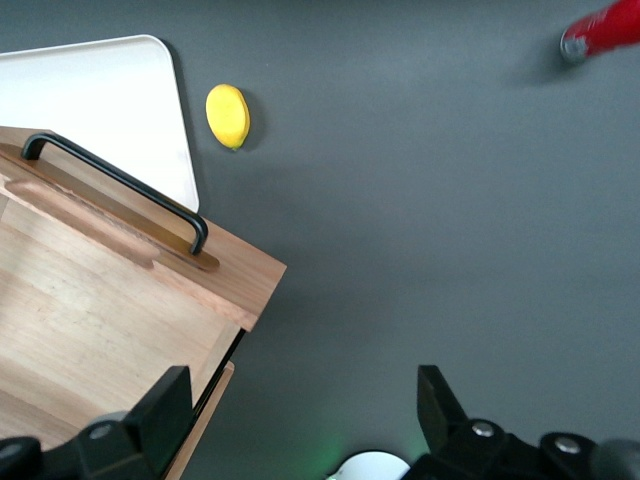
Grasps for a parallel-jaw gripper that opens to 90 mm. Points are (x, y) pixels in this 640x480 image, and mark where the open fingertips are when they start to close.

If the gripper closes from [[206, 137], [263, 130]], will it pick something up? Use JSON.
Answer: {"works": true}

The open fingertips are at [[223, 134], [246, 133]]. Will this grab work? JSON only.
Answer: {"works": false, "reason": "too_narrow"}

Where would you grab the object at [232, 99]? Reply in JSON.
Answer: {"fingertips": [[204, 123], [262, 119]]}

